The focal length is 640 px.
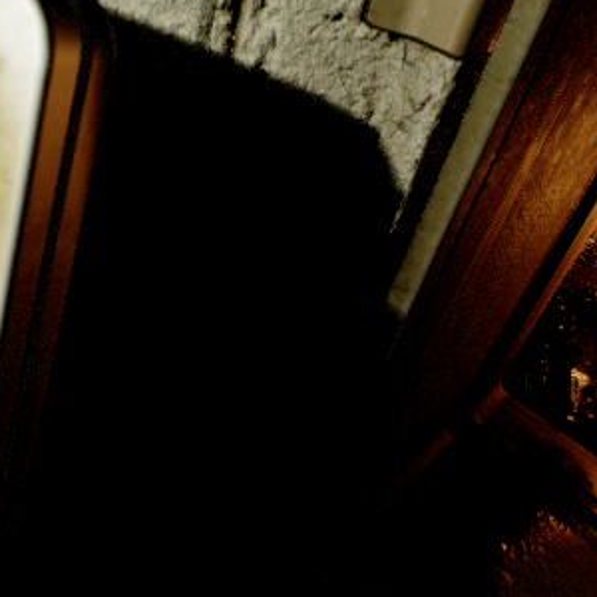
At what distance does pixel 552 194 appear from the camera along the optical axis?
76.5 inches

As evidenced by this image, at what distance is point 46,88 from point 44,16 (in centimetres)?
6

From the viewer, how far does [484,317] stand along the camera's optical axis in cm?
225

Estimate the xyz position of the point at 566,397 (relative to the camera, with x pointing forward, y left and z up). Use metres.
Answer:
(3.32, -1.39, -0.51)

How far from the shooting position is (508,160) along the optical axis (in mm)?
1215

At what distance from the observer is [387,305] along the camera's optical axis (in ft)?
4.28

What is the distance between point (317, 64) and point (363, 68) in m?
0.07

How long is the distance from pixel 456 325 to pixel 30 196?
1542mm

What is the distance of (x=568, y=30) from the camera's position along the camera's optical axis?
3.47 feet

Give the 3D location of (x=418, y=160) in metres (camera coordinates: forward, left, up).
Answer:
(1.02, -0.19, 0.22)

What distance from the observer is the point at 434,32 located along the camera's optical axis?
0.93m

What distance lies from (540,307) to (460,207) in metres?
1.89

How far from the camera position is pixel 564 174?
1912 mm

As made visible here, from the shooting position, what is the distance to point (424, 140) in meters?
1.00

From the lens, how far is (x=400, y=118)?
1.01 meters

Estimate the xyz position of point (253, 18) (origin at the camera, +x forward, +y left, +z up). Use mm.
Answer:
(952, 67, 419)
